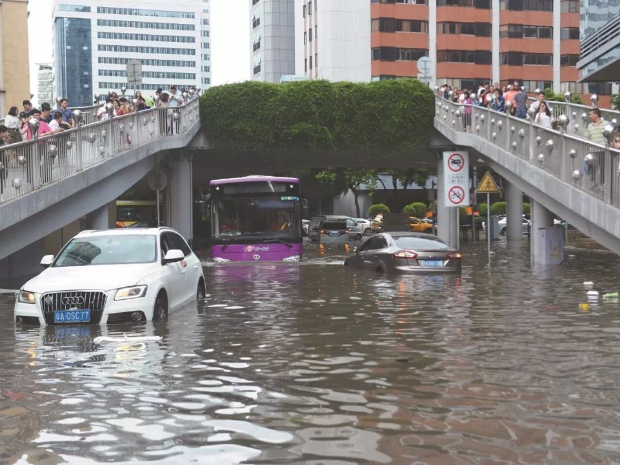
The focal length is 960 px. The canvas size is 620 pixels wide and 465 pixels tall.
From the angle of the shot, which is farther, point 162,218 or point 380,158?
point 162,218

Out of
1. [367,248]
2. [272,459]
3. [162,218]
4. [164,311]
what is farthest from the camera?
[162,218]

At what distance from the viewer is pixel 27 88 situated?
43.2 m

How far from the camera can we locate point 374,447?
6.34 metres

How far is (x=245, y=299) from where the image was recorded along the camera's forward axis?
60.2ft

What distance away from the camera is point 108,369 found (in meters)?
9.92

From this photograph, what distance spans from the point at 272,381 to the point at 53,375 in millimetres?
2280

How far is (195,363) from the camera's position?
404 inches

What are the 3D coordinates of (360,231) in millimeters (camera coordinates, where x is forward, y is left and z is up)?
(61347, -3243, 42)

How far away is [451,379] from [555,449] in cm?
281

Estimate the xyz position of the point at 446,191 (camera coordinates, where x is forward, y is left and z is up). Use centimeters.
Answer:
(3102, -438, 133)

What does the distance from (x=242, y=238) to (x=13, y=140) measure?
335 inches

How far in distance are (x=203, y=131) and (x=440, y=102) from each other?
384 inches

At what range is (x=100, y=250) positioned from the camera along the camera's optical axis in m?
15.0

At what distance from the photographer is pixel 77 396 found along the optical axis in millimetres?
8381

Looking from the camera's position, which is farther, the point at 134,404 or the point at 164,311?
the point at 164,311

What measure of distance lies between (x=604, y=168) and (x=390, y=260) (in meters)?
6.79

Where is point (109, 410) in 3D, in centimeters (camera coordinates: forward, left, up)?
(774, 161, -143)

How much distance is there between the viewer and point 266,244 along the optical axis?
29.0m

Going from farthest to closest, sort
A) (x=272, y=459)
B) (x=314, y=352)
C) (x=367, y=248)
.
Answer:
(x=367, y=248) → (x=314, y=352) → (x=272, y=459)

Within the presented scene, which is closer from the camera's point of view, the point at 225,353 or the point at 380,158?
the point at 225,353

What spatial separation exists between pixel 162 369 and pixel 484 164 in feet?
144

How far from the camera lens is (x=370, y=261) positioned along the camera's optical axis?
24798 millimetres
